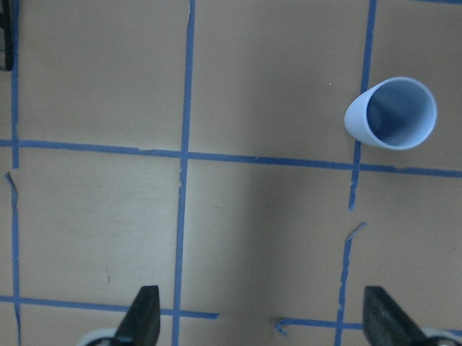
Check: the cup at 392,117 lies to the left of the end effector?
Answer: Nope
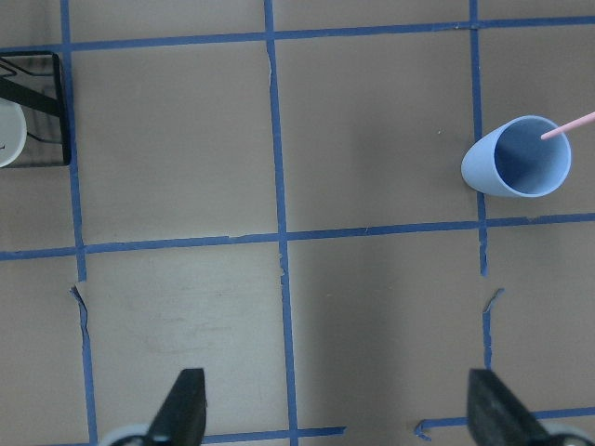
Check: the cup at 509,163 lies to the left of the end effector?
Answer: Nope
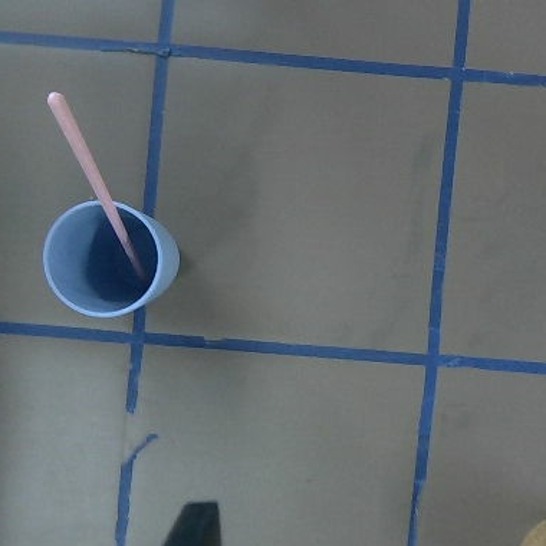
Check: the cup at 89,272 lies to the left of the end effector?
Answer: Yep
